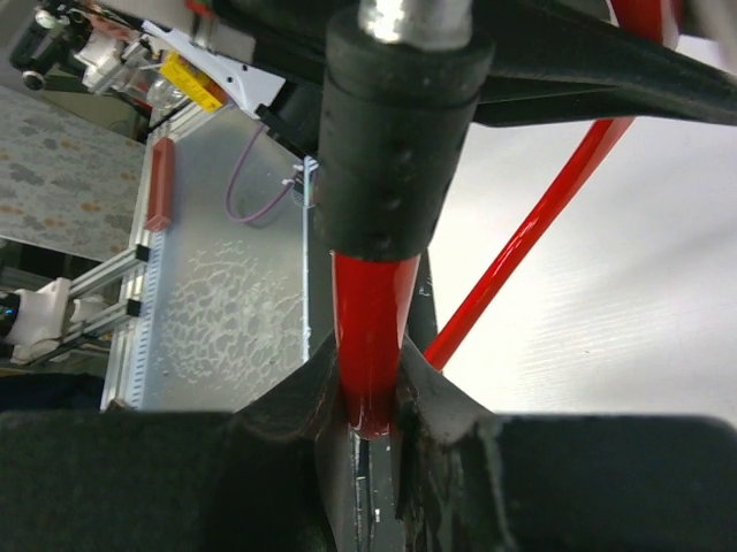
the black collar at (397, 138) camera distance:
0.055 m
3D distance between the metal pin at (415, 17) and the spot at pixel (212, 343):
0.639 m
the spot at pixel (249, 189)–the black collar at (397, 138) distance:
0.683 m
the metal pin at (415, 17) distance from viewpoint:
0.048 m
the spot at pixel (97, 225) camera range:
2.060 m
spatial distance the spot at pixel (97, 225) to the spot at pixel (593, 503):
2.416 m
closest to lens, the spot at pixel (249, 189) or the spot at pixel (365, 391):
the spot at pixel (365, 391)
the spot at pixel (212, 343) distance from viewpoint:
0.633 m
